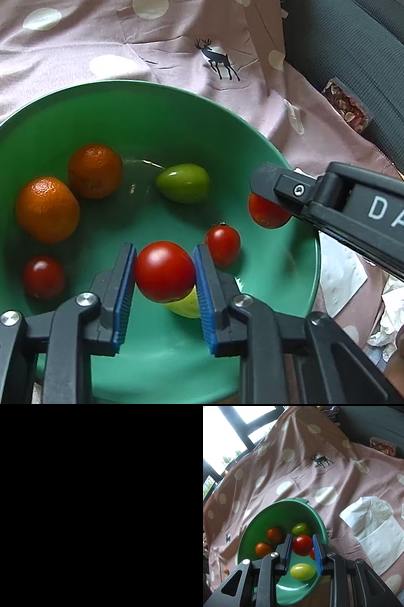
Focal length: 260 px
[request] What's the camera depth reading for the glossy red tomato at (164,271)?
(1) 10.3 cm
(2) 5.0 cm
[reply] 1
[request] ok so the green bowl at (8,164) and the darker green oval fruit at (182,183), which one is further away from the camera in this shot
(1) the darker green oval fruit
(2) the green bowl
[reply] 1
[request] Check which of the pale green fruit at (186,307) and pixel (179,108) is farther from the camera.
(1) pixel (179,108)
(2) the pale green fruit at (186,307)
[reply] 1
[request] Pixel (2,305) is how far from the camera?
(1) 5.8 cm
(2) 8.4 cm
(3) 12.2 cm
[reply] 2
